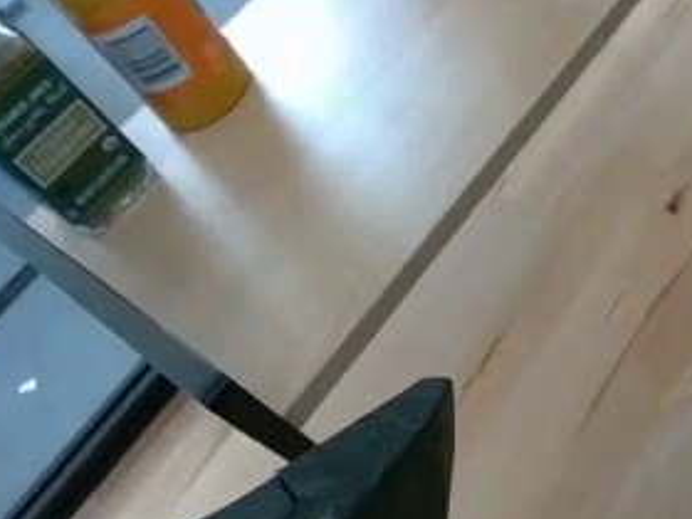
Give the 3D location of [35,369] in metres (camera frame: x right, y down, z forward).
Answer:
(-0.639, 0.235, 1.872)

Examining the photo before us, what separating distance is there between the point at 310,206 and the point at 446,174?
57mm

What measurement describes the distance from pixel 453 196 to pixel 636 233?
0.567ft

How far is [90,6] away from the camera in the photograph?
1.140 ft

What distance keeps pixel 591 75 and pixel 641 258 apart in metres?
0.15

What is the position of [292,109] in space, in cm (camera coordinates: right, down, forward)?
(-2.2, -6.6, 36.9)

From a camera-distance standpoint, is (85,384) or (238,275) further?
(85,384)

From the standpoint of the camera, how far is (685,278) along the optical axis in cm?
39.2

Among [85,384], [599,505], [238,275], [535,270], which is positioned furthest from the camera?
[85,384]

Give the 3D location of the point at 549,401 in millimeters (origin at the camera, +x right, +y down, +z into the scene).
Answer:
(102, 72, 392)

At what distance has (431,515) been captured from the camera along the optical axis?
91 millimetres

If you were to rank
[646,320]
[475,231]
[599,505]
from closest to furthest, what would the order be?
[599,505] → [646,320] → [475,231]

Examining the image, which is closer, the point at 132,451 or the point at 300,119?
the point at 300,119

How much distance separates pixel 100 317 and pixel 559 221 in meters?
0.26

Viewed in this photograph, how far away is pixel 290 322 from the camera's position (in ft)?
0.98

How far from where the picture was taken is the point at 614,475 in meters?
0.36

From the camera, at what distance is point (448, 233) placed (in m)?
0.30

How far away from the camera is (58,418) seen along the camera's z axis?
1.76 metres

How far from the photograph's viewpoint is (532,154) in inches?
19.23

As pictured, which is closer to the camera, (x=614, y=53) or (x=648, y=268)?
(x=648, y=268)

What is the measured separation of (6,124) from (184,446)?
22.1cm

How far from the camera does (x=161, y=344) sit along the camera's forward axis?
0.27m

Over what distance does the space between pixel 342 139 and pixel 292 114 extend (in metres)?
0.04
